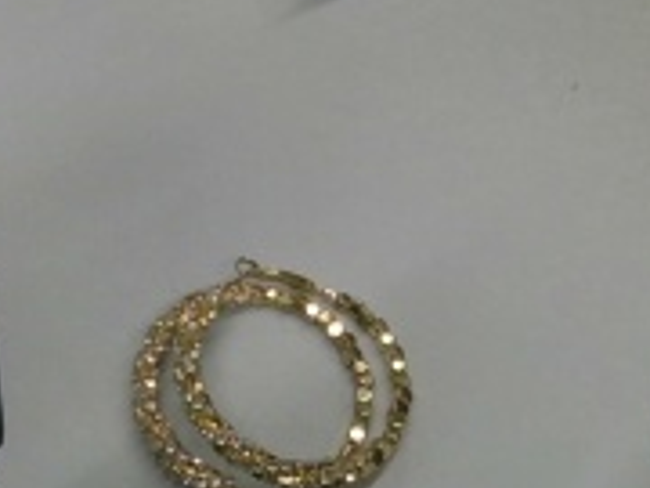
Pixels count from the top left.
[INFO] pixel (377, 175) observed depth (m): 0.18
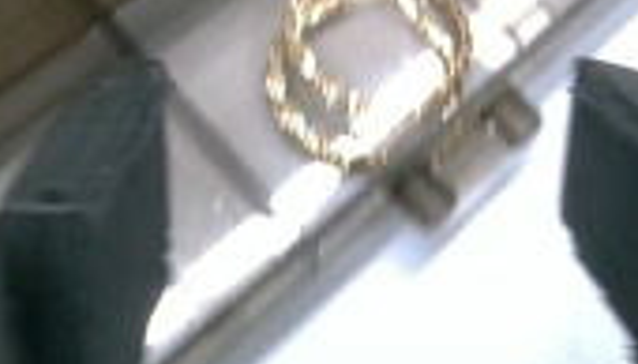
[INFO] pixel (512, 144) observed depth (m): 0.17
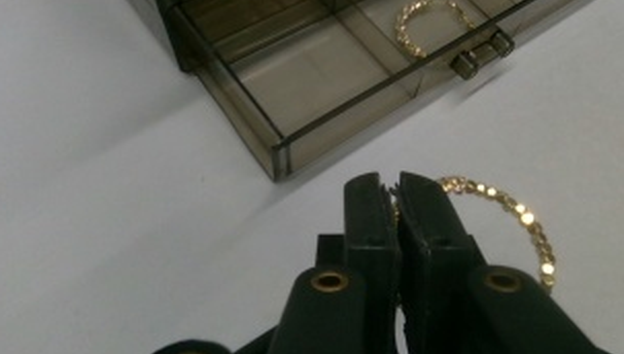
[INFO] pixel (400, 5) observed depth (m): 0.24
